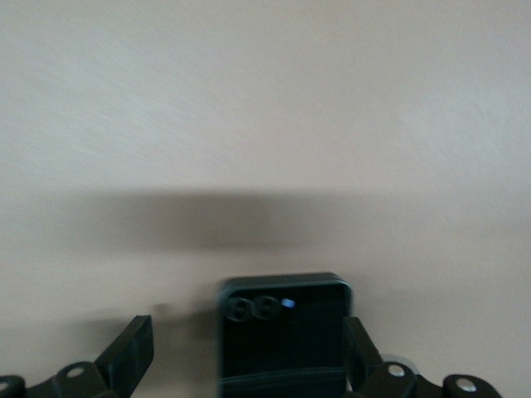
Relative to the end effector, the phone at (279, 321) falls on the right.
